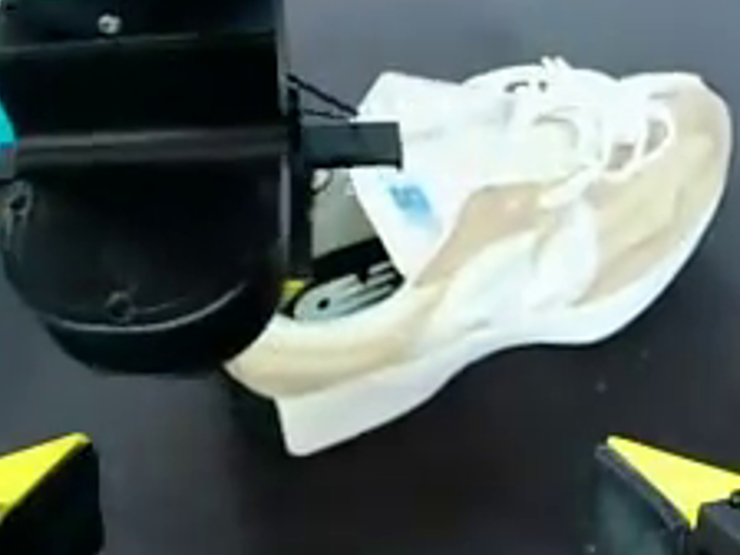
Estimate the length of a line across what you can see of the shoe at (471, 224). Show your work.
True size ~ 12.8 cm
Endpoints: (415, 78), (519, 346)
Size in the image = sqrt((519 - 415)**2 + (346 - 78)**2) = 287 px
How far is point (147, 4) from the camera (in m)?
0.14
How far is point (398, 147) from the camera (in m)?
0.22
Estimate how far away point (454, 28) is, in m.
0.50
